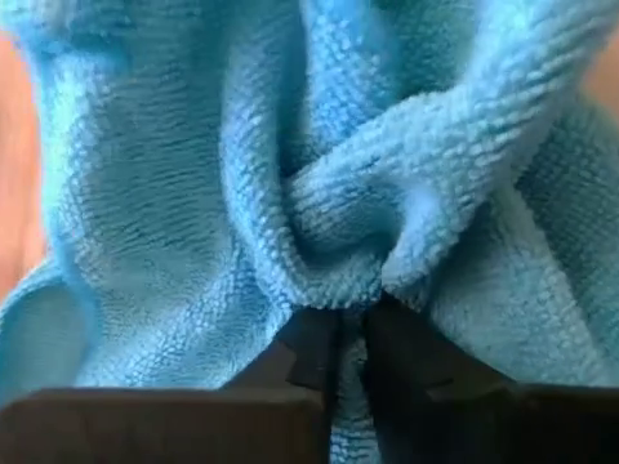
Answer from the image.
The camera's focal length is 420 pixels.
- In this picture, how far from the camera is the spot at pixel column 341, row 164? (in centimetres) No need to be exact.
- 8 cm
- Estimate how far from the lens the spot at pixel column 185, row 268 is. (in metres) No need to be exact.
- 0.10 m
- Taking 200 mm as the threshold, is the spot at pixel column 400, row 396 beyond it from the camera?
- nope
